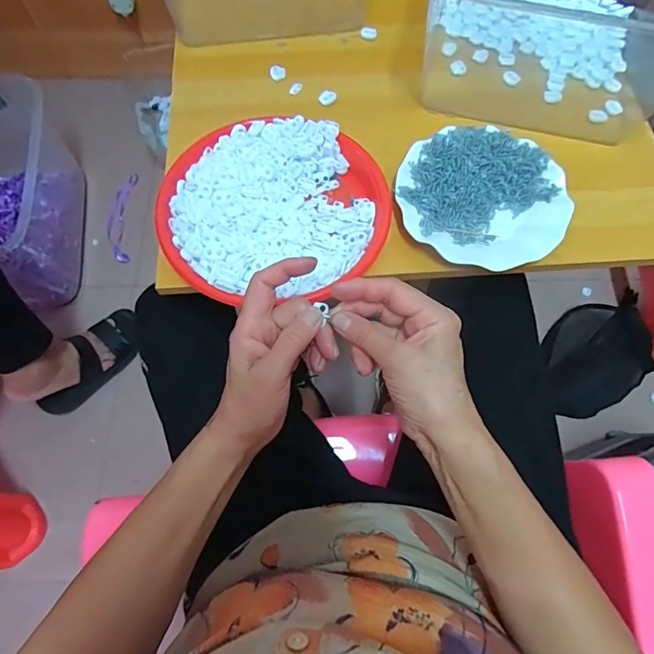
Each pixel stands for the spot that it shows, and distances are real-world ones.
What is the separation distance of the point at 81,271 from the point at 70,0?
2.227 feet

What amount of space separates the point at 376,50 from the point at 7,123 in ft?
3.338

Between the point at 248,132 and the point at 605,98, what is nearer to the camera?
the point at 248,132

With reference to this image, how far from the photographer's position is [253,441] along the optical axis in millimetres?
313

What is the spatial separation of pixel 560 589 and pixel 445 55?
1.919 feet

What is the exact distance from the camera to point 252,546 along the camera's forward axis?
0.383 meters

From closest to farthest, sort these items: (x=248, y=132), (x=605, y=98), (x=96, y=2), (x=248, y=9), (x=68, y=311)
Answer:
(x=248, y=132), (x=605, y=98), (x=248, y=9), (x=68, y=311), (x=96, y=2)

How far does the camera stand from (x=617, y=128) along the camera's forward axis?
518 millimetres

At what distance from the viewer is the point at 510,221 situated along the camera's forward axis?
0.470 m

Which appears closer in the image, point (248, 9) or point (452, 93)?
point (452, 93)

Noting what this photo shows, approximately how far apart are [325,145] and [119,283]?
716mm

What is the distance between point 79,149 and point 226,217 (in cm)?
81.6

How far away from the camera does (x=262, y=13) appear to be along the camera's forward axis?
0.618 metres

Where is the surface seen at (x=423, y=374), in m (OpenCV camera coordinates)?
(0.062, 0.031, 0.278)

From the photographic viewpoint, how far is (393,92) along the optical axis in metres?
0.537

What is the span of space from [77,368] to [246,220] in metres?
0.588

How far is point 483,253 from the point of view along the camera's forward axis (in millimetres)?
445

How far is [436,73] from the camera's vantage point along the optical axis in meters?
0.544

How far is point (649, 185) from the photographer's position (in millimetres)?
499

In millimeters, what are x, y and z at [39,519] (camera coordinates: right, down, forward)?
(-524, 353, 788)

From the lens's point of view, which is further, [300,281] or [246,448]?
[300,281]

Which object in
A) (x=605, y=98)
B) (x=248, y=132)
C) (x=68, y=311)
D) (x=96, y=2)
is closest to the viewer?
(x=248, y=132)

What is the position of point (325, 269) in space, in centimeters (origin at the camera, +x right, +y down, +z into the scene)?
(-0.2, -5.7, 43.2)
